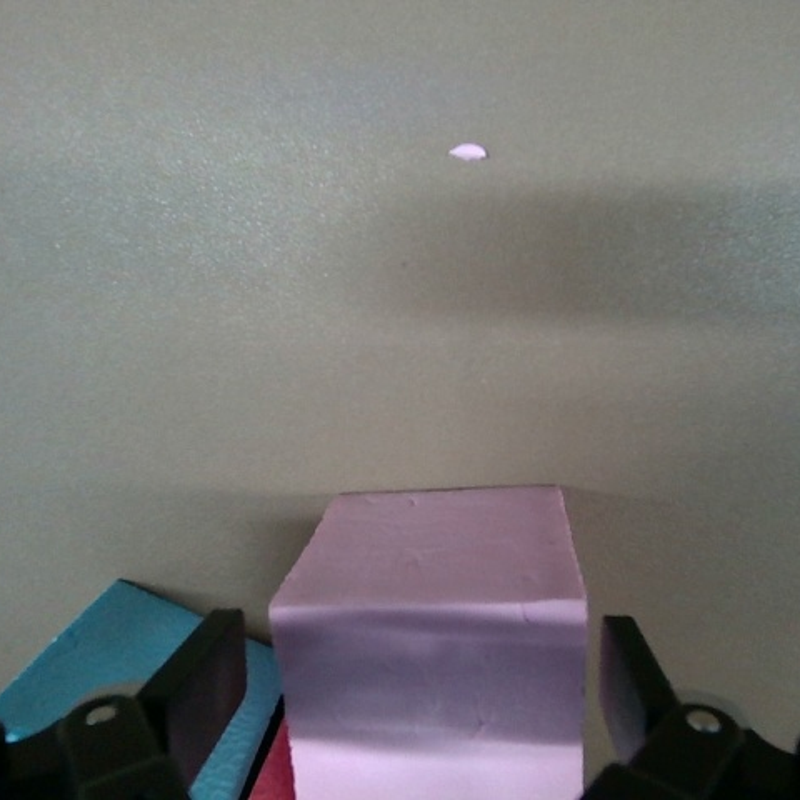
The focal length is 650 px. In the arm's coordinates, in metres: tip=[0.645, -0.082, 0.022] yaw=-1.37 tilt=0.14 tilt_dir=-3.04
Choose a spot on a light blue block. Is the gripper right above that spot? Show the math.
Light blue block: at (100, 659)
Where the gripper would land: (423, 651)
Error right in the image ≈ -0.083 m
Error up in the image ≈ -0.001 m
Image right, in the arm's axes = (cos(yaw), sin(yaw)) = (cos(-1.37), sin(-1.37)) = (0.199, -0.980)
Image up, in the arm's axes = (-sin(yaw), cos(yaw)) = (0.980, 0.199)
Move = error right × image right + error up × image up = -0.083 × (0.199, -0.980) + (-0.001) × (0.980, 0.199) = (-0.017, 0.081) m
Goal = tip + move = (0.645, -0.082) + (-0.017, 0.081) = (0.628, -0.001) m
Distance to move = √((-0.017)² + 0.081²) = 0.083 m
Lined up (within 0.02 m)? 0.083 ≥ 0.02, so no
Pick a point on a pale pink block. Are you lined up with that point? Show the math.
Pale pink block: at (427, 652)
Where the gripper would land: (423, 651)
Error right in the image ≈ 0.004 m
Error up in the image ≈ 0.022 m
Image right, in the arm's axes = (cos(yaw), sin(yaw)) = (cos(-1.37), sin(-1.37)) = (0.199, -0.980)
Image up, in the arm's axes = (-sin(yaw), cos(yaw)) = (0.980, 0.199)
Move = error right × image right + error up × image up = 0.004 × (0.199, -0.980) + 0.022 × (0.980, 0.199) = (0.022, 0.000) m
Goal = tip + move = (0.645, -0.082) + (0.022, 0.000) = (0.667, -0.082) m
Distance to move = √(0.022² + 0.000²) = 0.022 m
Lined up (within 0.02 m)? 0.022 ≥ 0.02, so no
